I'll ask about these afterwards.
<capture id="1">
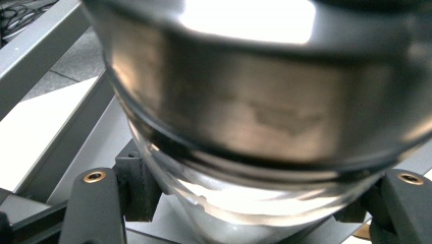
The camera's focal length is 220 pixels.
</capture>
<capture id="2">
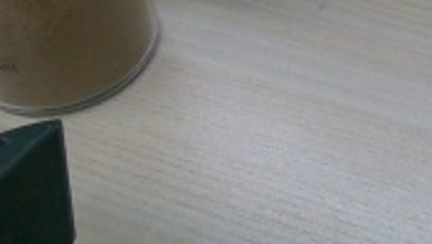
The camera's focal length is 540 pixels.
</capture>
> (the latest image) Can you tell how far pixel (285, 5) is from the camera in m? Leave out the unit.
0.219
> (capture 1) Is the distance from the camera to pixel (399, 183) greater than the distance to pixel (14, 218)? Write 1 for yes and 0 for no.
0
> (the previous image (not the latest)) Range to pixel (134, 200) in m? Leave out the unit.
0.076
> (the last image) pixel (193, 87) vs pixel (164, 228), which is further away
pixel (193, 87)
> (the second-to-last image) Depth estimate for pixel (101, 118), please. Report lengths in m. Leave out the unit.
0.159
